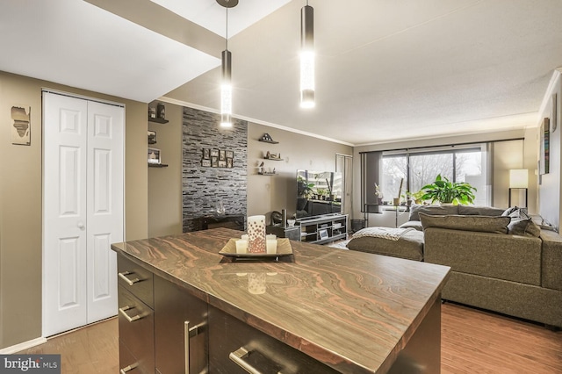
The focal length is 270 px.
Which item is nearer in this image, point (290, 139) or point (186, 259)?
point (186, 259)

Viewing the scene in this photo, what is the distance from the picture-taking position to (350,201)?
7.34m

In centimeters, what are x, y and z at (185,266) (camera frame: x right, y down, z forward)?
(-42, 35, 118)

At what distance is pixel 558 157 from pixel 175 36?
3.59 m

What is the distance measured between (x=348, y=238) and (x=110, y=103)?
5.47 m

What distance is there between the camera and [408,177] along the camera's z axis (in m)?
6.59

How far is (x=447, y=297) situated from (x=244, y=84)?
3188 millimetres

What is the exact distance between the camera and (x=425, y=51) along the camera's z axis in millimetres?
2311

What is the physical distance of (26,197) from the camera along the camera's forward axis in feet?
7.07

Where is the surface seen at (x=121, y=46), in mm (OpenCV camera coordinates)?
(-993, -872, 1665)

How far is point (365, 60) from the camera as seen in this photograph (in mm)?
2447

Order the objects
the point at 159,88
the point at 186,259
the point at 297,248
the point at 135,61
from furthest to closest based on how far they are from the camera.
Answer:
1. the point at 159,88
2. the point at 135,61
3. the point at 297,248
4. the point at 186,259

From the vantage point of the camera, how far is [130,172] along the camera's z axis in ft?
8.93

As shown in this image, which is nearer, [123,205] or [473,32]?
[473,32]

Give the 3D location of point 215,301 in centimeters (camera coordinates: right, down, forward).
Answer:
(-21, 36, 84)

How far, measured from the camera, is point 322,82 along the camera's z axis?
9.78 feet

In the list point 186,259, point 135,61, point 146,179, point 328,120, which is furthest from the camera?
point 328,120

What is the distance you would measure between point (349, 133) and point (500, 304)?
4.12m

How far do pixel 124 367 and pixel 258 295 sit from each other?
122 centimetres

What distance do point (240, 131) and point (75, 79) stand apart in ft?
8.04

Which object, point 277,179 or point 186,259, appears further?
point 277,179

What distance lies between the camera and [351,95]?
3383 millimetres

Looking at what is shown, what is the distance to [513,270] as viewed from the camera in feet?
7.99
